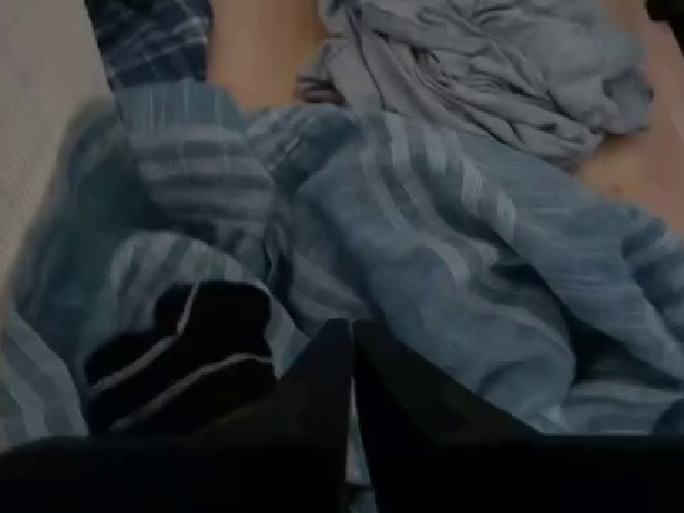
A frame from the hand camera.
### Which horizontal and vertical shift centers the end effector on the small dark striped sock in centimeters?
Move the gripper 6.3 cm to the left and 5.2 cm down.

### how far in front of the tool tip is the small dark striped sock, along the approach
(Unit: centimeters)
Roughly 7.2 cm.

